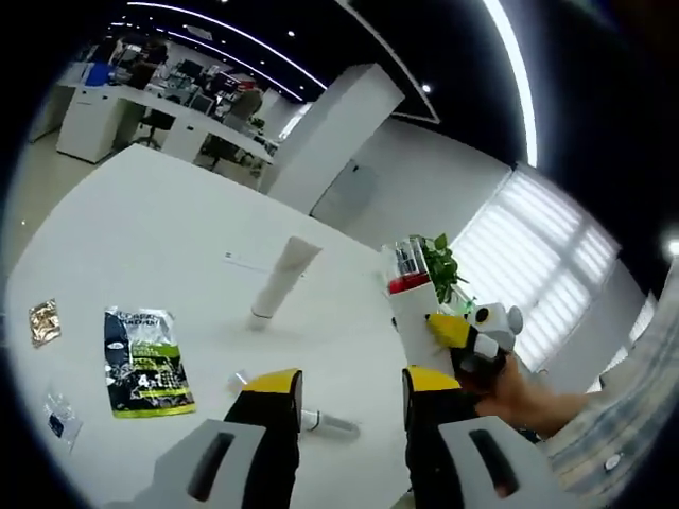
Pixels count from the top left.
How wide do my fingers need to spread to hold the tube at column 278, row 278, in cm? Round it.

The tube at column 278, row 278 is roughly 4 cm across.

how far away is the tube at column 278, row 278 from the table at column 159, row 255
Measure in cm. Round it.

The segment joining the table at column 159, row 255 and the tube at column 278, row 278 has a length of 25 cm.

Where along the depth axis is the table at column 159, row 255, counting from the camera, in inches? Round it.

The table at column 159, row 255 is at a depth of 12 in.

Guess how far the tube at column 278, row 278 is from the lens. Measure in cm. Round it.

Along the camera's viewing axis, the tube at column 278, row 278 is 34 cm out.

